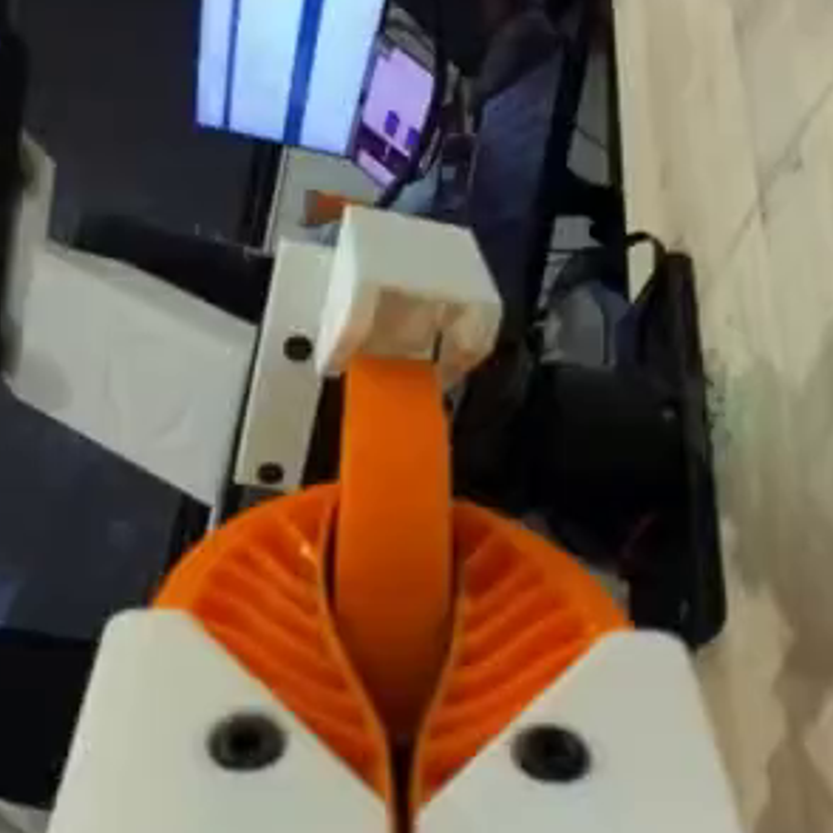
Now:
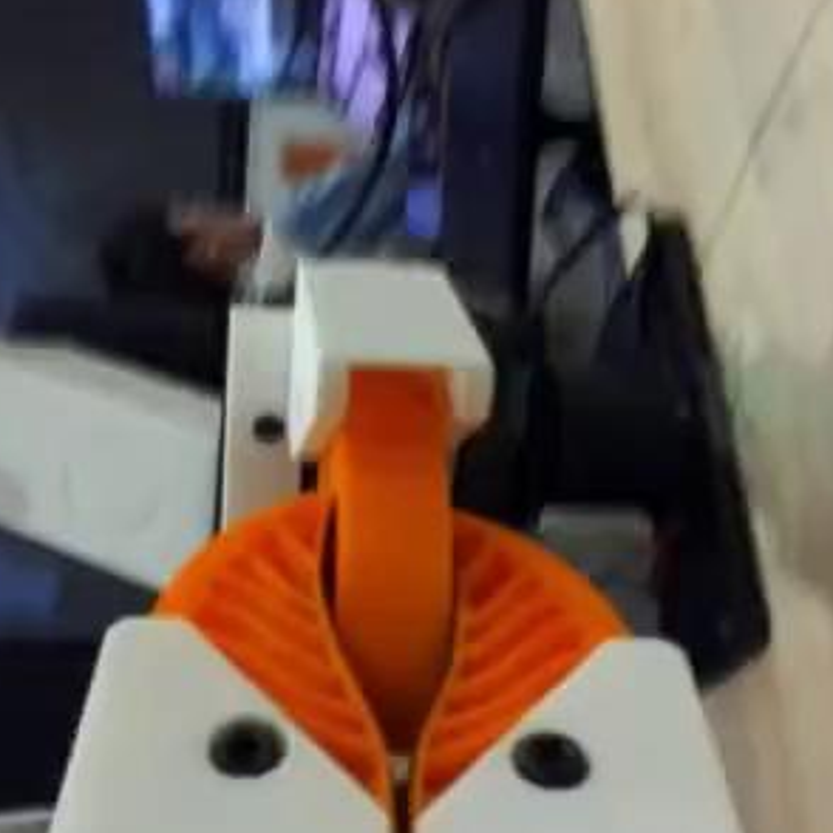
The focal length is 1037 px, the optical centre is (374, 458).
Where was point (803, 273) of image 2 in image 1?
[791, 310]
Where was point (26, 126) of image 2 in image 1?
[65, 135]
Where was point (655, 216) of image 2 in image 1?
[664, 249]
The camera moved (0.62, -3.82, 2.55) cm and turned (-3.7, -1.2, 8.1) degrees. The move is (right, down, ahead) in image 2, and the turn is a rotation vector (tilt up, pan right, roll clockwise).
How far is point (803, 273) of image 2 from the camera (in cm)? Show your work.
Match in image 1: (791, 310)
Lens distortion: small
Without the rotation = (791, 310) rotated by (3.7, 1.2, -8.1) degrees = (792, 179)
Disparity in y = 179 - 273 = -94 px
Pixels from centre = 179 - 458 = -279 px
Depth = (focal length × move down - pixels from centre × move ahead) / disparity = (1037 × (-3.82) - (-279) × 2.55) / (-94) = (-3961.34 - (-711.45)) / (-94) = -3249.89 / (-94) = 34.6 cm
